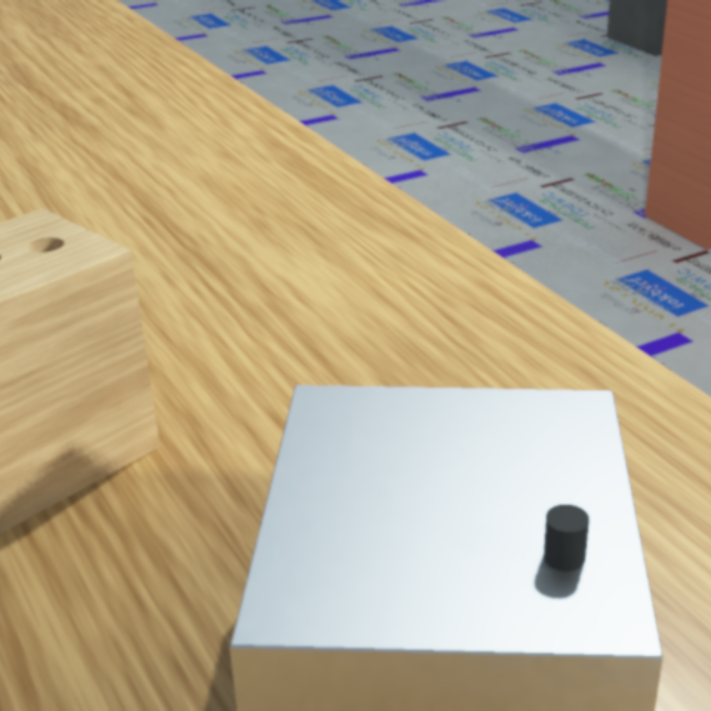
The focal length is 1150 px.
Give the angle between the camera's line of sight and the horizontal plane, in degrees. 31
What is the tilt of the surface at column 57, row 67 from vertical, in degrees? 90
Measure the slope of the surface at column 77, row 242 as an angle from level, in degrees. 0
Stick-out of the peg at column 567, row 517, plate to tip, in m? 0.01
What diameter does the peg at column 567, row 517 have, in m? 0.01
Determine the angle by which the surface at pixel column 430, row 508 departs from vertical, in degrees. 90
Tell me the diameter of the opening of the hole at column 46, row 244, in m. 0.01
